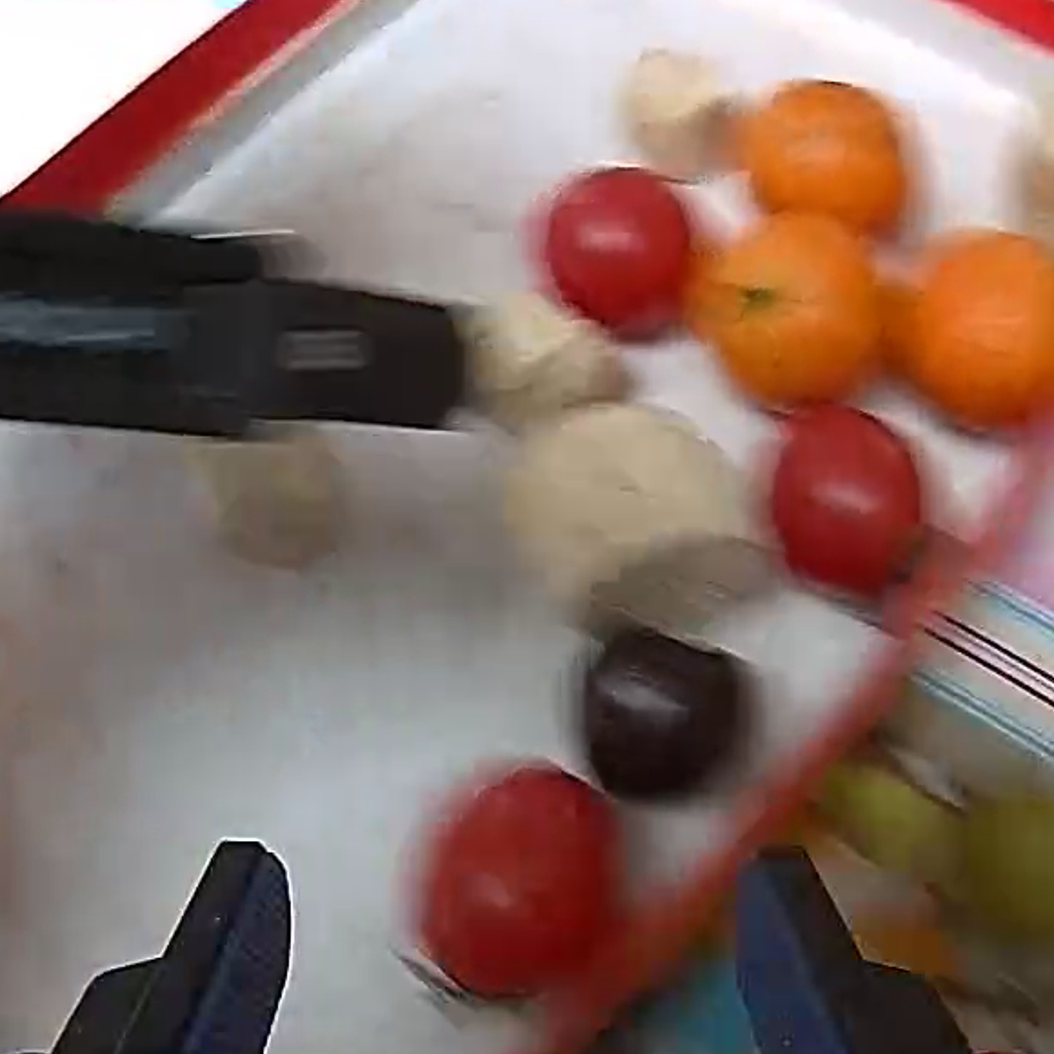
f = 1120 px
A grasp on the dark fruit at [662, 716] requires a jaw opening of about 2.5cm.
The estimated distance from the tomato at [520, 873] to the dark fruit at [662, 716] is 3.1cm.
